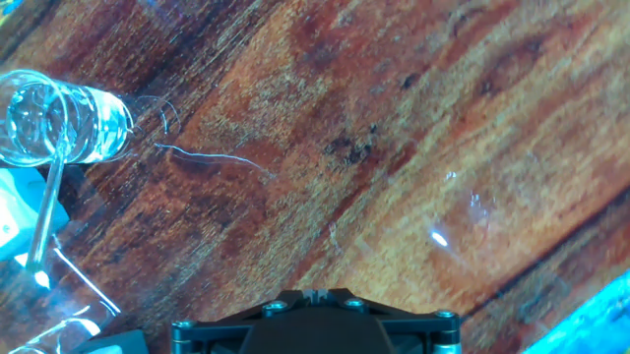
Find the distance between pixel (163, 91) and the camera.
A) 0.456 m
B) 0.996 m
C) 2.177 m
A
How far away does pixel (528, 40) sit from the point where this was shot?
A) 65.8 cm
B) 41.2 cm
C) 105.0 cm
B
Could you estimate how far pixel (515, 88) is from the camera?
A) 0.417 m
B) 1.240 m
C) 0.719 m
A
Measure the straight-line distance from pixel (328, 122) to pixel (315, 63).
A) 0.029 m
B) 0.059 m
B
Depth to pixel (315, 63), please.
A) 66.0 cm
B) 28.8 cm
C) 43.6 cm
C
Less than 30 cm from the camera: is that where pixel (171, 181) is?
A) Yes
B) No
B
